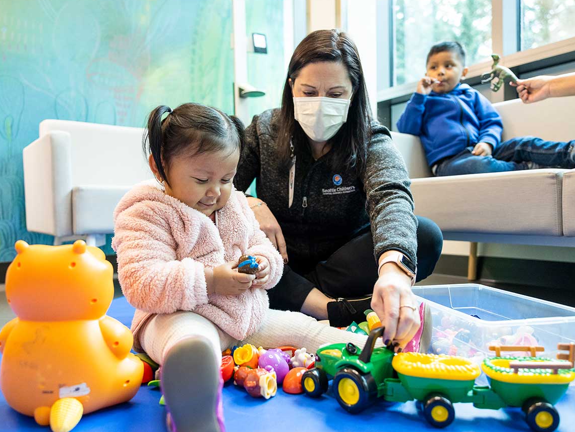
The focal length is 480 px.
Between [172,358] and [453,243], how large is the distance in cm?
205

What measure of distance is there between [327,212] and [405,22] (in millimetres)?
2208

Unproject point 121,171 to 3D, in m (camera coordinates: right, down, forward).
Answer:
(-0.88, -0.24, 2.55)

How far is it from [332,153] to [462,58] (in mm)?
1237

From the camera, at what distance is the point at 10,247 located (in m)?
2.38

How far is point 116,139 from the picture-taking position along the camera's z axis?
252 centimetres

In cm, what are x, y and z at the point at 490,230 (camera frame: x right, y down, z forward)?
(64, 4, 154)

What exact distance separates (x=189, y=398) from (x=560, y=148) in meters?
1.49

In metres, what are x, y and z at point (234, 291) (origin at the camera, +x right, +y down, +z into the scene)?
(-0.09, 0.13, 0.83)

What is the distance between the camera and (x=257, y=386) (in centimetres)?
77

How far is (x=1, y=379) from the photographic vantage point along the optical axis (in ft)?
2.30

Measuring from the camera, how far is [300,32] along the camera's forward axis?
3.41 m

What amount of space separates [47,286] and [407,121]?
1.73m

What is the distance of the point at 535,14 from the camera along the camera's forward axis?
7.47 ft

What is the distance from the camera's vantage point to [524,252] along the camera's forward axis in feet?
6.73

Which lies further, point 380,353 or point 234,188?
point 234,188

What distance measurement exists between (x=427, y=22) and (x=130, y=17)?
1.70m

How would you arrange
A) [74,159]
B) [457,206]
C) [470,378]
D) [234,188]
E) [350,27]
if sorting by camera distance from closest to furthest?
1. [470,378]
2. [234,188]
3. [457,206]
4. [74,159]
5. [350,27]

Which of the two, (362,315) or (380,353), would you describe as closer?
(380,353)

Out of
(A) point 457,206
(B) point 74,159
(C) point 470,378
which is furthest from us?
(B) point 74,159

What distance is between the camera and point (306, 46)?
1.08 metres

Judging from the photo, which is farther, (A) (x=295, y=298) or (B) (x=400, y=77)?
(B) (x=400, y=77)

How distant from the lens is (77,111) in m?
2.58
